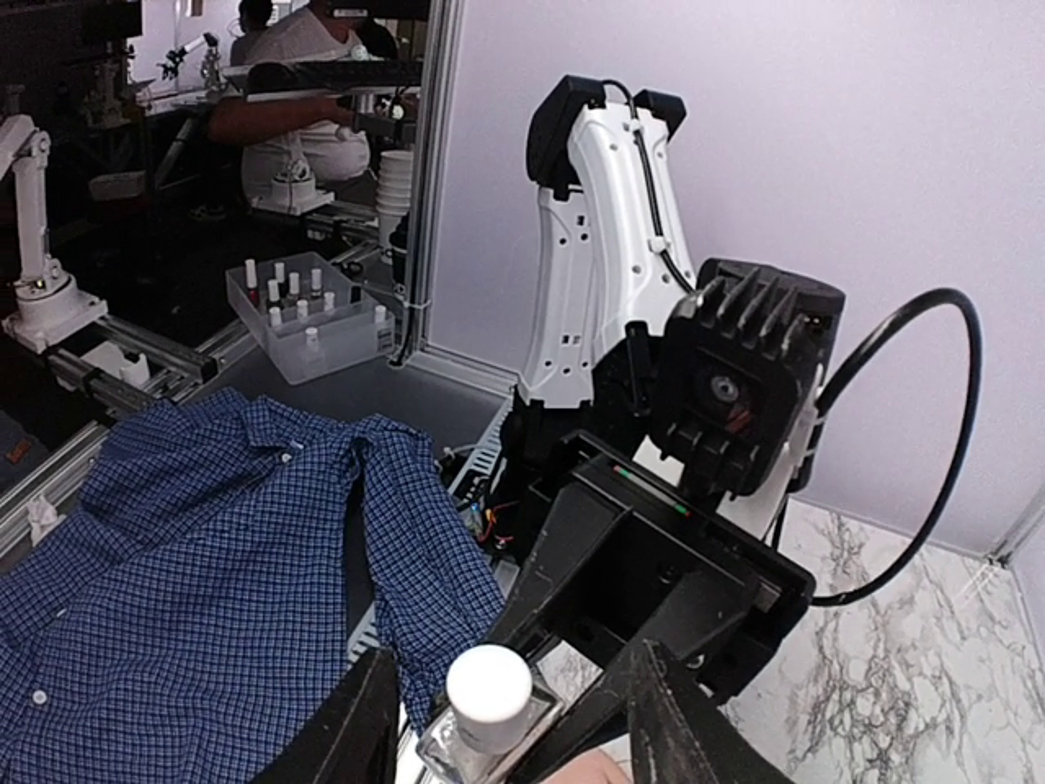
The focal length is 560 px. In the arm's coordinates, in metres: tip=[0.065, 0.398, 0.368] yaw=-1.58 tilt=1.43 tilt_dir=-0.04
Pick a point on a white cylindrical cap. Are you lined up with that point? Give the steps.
White cylindrical cap: at (487, 678)
Spot straight below the gripper: (514, 671)
Offset right in the picture: about -0.005 m
Offset up in the picture: about -0.001 m
Picture right, in the arm's axes = (cos(yaw), sin(yaw)) = (cos(-1.58), sin(-1.58)) = (-0.009, -1.000)
Picture up, in the arm's axes = (-sin(yaw), cos(yaw)) = (1.000, -0.009)
Move = offset right * picture right + offset up * picture up = -0.005 * (-0.009, -1.000) + (-0.001) * (1.000, -0.009) = (-0.001, 0.005) m
New position = tip + move = (0.065, 0.398) + (-0.001, 0.005) = (0.064, 0.403) m
Length of the move = sqrt((-0.001)^2 + 0.005^2) = 0.005 m
Lined up (within 0.02 m)? 0.005 < 0.02, so yes
